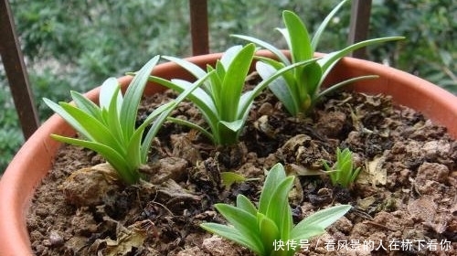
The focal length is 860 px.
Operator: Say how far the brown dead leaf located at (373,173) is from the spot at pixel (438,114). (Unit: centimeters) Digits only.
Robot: 7.1
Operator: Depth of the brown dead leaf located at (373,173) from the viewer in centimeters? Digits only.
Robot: 54.8
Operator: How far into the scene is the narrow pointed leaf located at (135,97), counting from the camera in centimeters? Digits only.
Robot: 52.6
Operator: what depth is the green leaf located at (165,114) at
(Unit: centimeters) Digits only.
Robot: 52.9
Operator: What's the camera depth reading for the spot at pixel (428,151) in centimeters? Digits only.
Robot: 55.6
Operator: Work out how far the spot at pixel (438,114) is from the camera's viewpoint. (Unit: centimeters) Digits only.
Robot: 58.2
